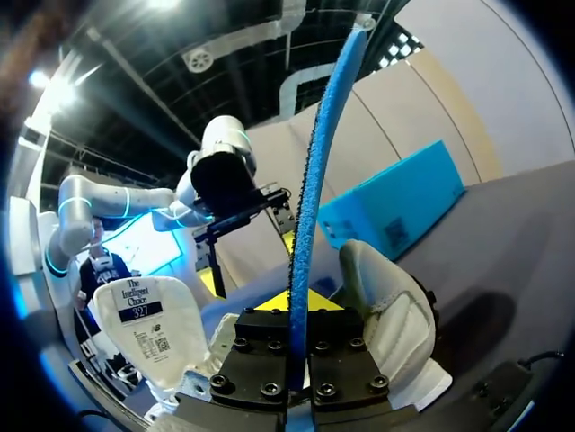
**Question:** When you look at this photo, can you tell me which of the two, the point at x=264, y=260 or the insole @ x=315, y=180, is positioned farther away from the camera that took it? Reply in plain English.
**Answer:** Probably the point at x=264, y=260.

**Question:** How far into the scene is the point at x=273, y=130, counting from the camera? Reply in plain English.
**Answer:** That's 1.75 metres.

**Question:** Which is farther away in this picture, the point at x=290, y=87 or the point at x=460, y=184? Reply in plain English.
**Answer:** The point at x=290, y=87, I'd say.

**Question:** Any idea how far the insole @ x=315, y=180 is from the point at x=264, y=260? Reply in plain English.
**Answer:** Around 1.68 metres, point to point.

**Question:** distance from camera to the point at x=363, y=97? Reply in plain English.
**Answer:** It's roughly 1.63 metres from the lens.

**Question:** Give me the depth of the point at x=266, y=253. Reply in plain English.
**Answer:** Roughly 1.66 metres from the viewpoint.

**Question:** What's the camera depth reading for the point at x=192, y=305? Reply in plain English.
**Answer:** 0.11 metres.

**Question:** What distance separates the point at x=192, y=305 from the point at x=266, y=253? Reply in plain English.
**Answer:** Just about 1.58 metres.

